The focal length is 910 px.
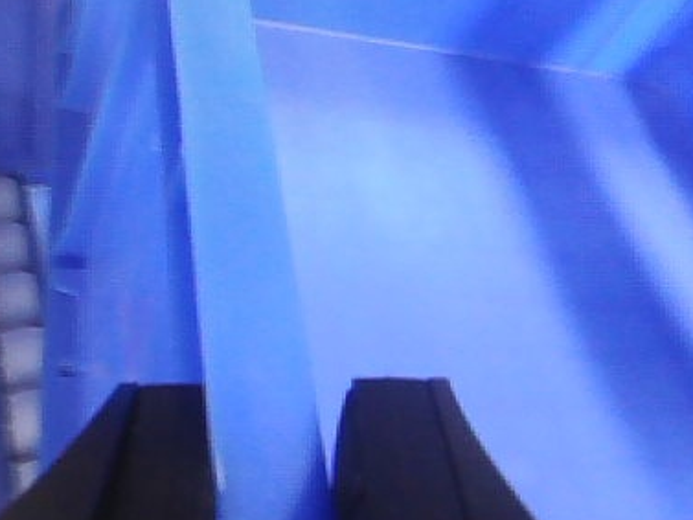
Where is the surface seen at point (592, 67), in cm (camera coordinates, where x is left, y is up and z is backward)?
(-12.3, 9.7, -46.2)

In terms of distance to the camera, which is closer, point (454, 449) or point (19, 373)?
point (454, 449)

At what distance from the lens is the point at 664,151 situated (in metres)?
0.464

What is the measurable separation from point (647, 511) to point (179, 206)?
27.9 centimetres

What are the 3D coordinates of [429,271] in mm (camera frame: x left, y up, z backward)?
(-31, -4, -355)

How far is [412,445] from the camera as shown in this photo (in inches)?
3.83

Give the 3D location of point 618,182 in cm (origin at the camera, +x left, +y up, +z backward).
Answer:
(-11.7, 3.4, -40.6)

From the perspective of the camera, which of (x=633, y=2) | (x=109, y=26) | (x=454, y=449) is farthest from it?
(x=633, y=2)

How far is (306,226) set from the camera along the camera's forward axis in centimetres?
32.4

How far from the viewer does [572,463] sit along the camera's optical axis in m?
0.353

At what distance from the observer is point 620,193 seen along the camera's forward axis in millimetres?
400

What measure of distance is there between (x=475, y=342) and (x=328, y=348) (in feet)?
0.188

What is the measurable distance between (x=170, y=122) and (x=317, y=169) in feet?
0.718

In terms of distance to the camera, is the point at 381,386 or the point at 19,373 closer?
the point at 381,386

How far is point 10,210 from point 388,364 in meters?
0.285

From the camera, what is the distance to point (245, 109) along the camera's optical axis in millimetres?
118

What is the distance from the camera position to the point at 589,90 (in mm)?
464

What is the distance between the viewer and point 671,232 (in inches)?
15.64

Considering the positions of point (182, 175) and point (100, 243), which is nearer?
point (182, 175)

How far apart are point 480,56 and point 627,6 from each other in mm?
69

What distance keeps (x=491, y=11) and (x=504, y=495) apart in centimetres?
34.2

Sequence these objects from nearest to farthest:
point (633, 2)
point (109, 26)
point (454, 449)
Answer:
point (454, 449)
point (109, 26)
point (633, 2)

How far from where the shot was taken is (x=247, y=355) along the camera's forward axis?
0.101 m
